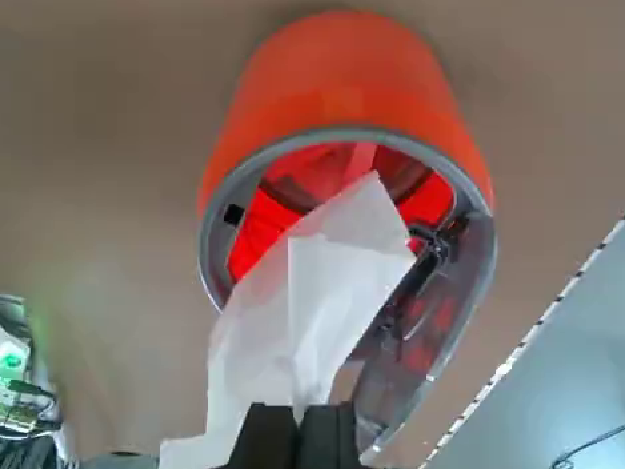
1. Estimate depth: the spot at (x=440, y=388).
A. 45.6 cm
B. 65.5 cm
B
2. Estimate depth: the spot at (x=581, y=5).
A. 23.3 cm
B. 39.4 cm
B
3. Estimate depth: the spot at (x=381, y=329).
A. 61.0 cm
B. 116.7 cm
C. 16.7 cm
D. 31.9 cm
D
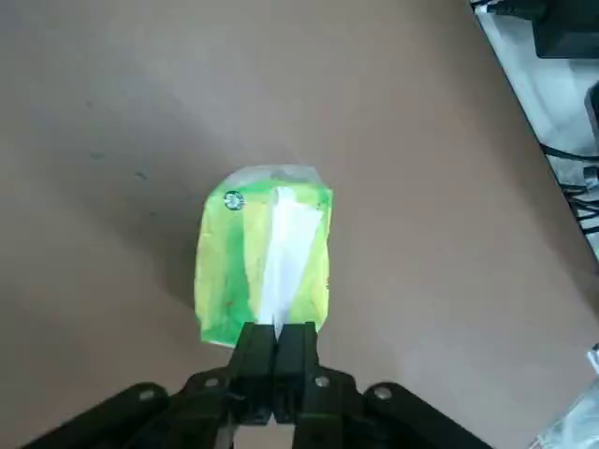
4. Estimate depth: the spot at (x=224, y=234).
A. 17.6 cm
B. 27.6 cm
B
5. Estimate depth: the spot at (x=260, y=86).
A. 29.5 cm
B. 14.0 cm
A
6. Estimate depth: the spot at (x=74, y=96).
A. 26.4 cm
B. 13.4 cm
A
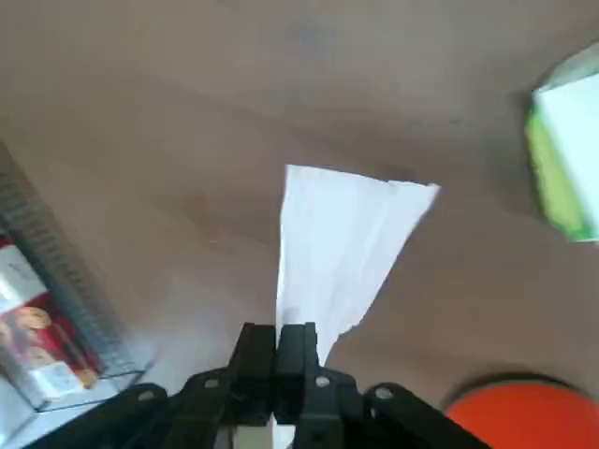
7. Estimate depth: the spot at (x=280, y=123).
A. 35.2 cm
B. 8.7 cm
C. 4.3 cm
D. 17.5 cm
A
8. Estimate depth: the spot at (x=50, y=38).
A. 9.2 cm
B. 37.0 cm
C. 18.4 cm
D. 4.6 cm
B
9. Estimate depth: the spot at (x=395, y=63).
A. 31.1 cm
B. 48.2 cm
A
